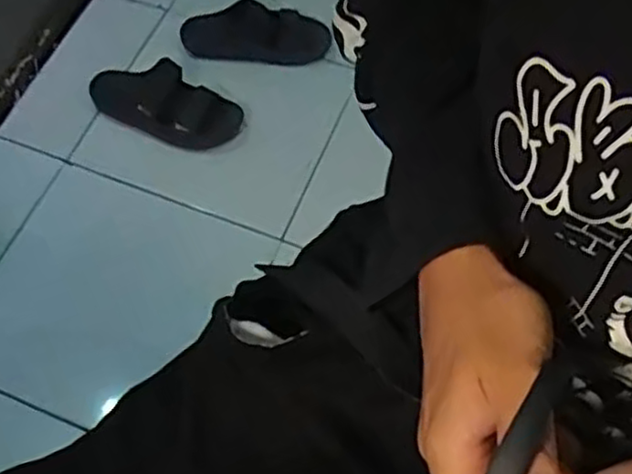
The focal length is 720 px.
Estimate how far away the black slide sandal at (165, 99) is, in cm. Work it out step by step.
Endpoints: (101, 72), (234, 138)
Real size ≈ 26.1 cm
Apparent size = sqrt((234 - 101)^2 + (138 - 72)^2) = 148 px
Distance from the camera = focal length * real size / apparent size = 720 * 26.1 / 148 = 127.0 cm
